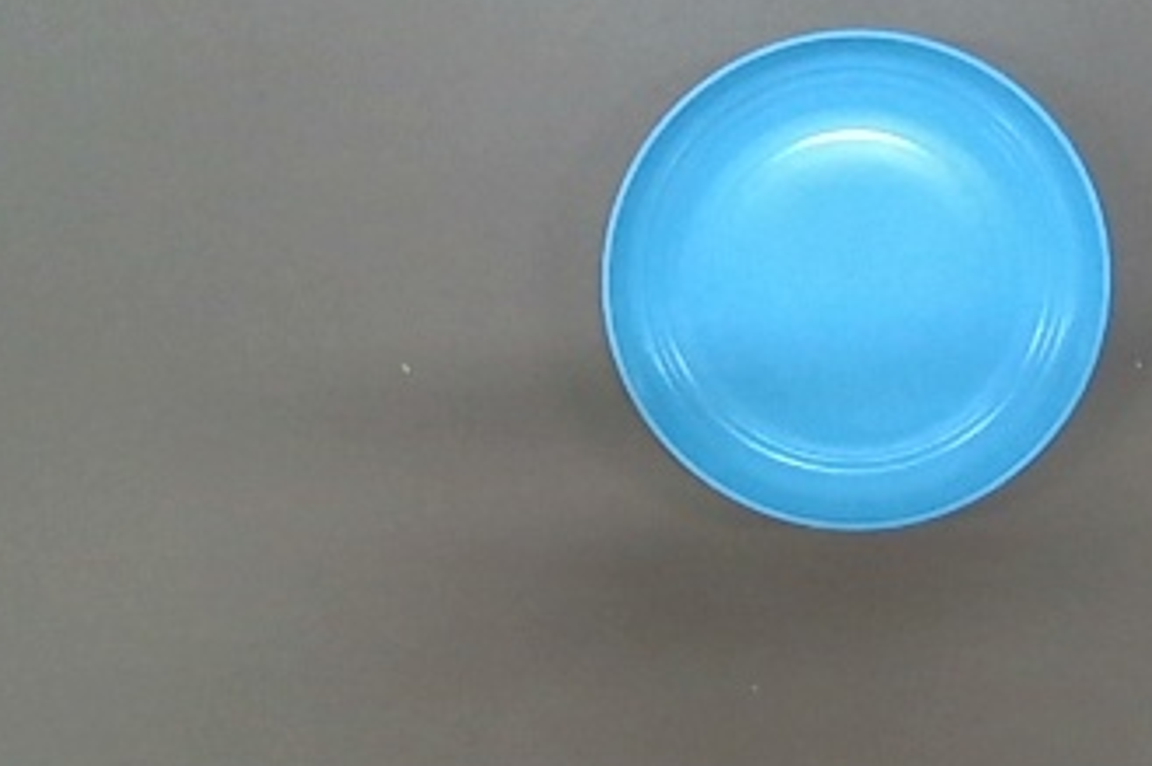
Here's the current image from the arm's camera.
25 centimetres of clearance, enough for the empty blue plate at (859, 281)? Reply YES or NO. YES
Please report the distance between the lens and the empty blue plate at (859, 281). (in cm) 54.6
